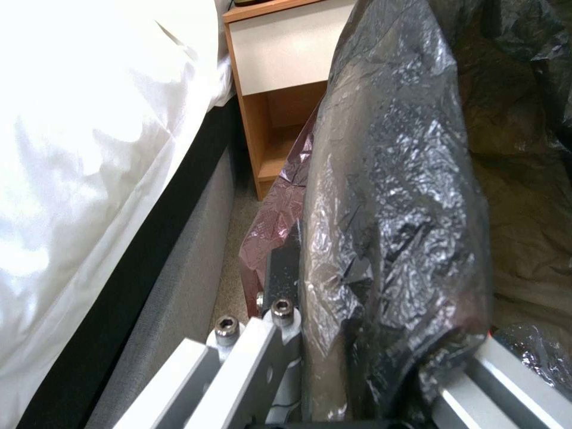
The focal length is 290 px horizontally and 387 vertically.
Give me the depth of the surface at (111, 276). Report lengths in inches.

15.4 in

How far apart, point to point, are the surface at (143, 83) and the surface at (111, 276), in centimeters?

20.4 cm

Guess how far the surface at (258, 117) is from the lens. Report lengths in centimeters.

94.1 cm

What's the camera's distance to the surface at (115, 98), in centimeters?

36.6 cm

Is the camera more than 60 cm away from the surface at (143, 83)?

No

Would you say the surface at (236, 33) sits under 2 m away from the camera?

Yes

